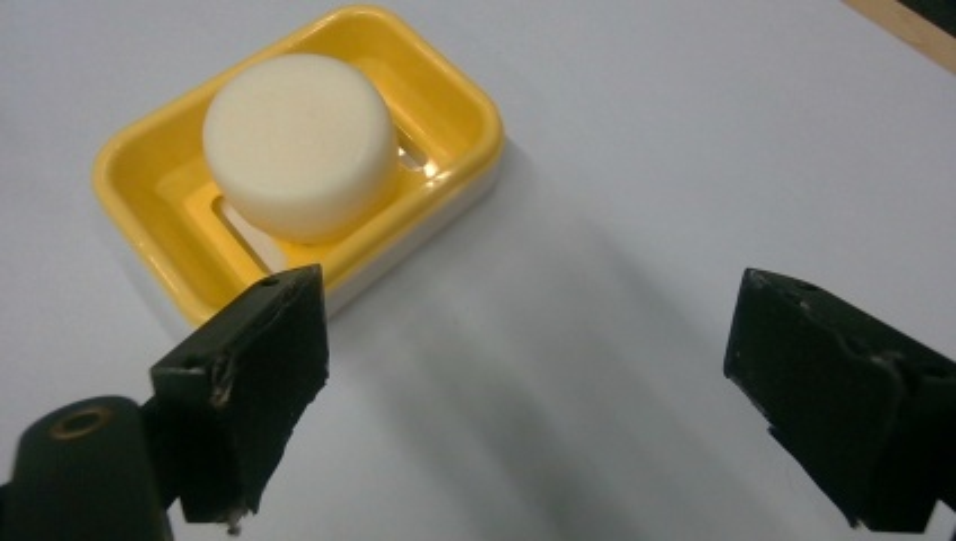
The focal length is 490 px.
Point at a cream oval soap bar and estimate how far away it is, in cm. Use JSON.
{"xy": [296, 129], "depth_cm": 16.1}
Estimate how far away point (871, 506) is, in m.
0.07
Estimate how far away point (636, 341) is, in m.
0.19
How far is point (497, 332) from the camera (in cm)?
19.0
